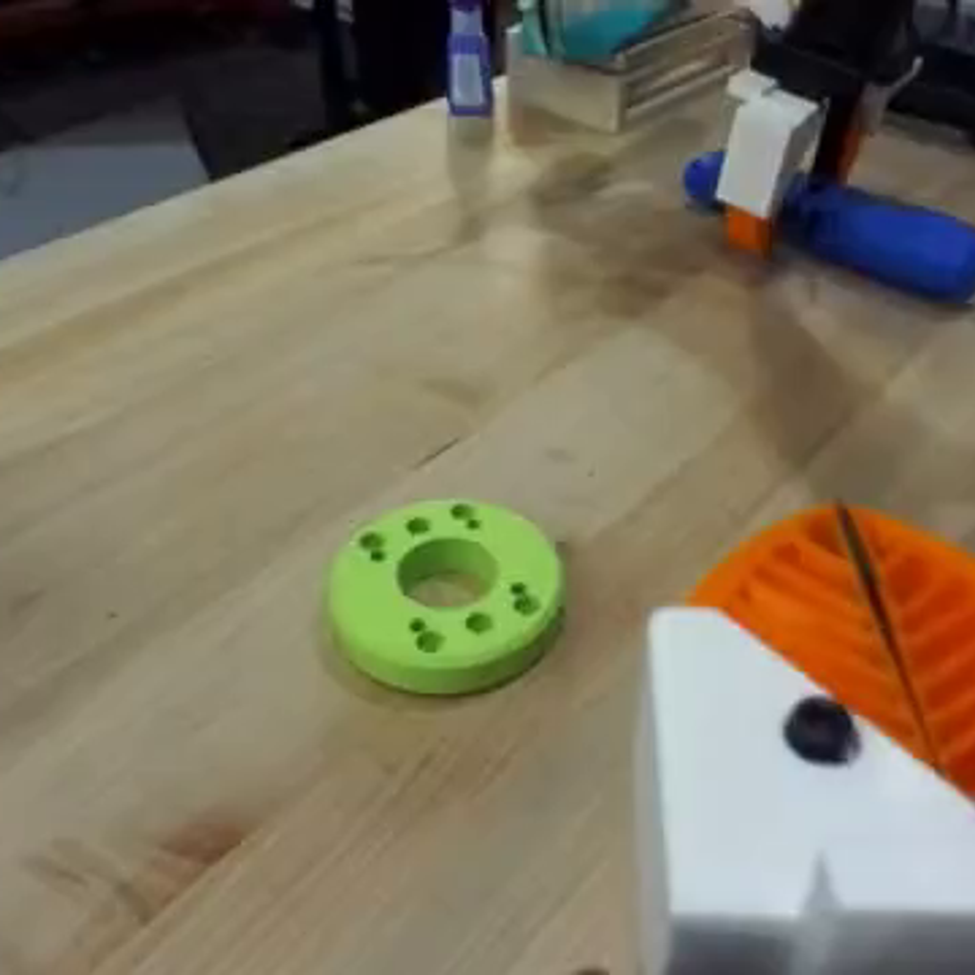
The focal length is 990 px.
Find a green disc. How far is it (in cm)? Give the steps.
Pixel: (442, 583)
Edge pixels: (326, 595), (561, 595)
Apparent size = 561 − 326 = 235 px
True size ≈ 8.7 cm
Depth = focal length × true size ÷ apparent size = 990 × 8.7 ÷ 235 = 36.7 cm
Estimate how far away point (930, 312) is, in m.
0.58
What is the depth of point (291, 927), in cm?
29.3
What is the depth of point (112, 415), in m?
0.47
